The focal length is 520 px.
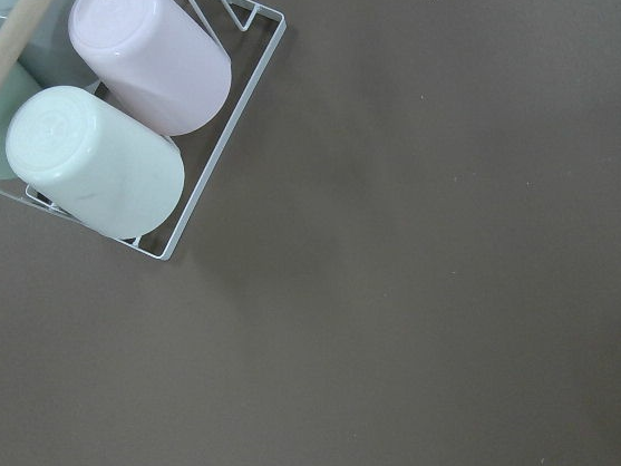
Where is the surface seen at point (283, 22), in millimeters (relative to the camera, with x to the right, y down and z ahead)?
(-23, -177, 436)

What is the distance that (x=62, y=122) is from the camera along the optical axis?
269mm

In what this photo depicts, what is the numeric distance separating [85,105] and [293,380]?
0.24 m

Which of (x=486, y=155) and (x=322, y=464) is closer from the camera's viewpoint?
(x=322, y=464)

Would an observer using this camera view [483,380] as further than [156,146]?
Yes

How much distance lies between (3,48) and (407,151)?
0.918ft

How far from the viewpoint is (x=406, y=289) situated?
0.40 meters

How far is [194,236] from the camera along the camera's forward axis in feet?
1.37

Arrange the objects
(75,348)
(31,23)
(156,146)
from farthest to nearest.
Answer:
1. (75,348)
2. (156,146)
3. (31,23)

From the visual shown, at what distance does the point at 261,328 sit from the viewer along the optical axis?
0.40 m

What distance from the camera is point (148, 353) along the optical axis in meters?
0.40

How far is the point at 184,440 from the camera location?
0.39 meters

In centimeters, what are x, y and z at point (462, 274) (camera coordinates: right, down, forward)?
(11.5, 3.2, 39.5)

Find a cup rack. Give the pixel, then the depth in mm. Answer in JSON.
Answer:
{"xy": [122, 103], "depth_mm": 319}

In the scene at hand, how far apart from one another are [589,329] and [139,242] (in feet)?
1.15

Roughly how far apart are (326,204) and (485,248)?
127mm

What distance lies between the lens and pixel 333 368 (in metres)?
0.39

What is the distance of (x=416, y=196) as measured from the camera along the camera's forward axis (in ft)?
1.34
